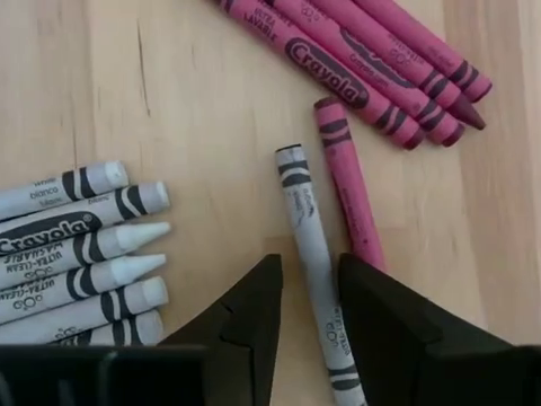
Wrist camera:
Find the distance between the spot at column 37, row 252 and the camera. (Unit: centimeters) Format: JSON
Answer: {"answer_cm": 9.6}
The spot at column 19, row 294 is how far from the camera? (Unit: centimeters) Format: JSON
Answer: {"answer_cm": 9.4}
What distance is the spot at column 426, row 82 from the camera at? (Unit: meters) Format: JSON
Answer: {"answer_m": 0.107}
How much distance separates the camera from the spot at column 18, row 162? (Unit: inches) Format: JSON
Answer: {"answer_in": 4.0}
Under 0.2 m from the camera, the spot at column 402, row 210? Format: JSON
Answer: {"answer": true}
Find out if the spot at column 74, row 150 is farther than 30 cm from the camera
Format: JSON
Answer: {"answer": false}
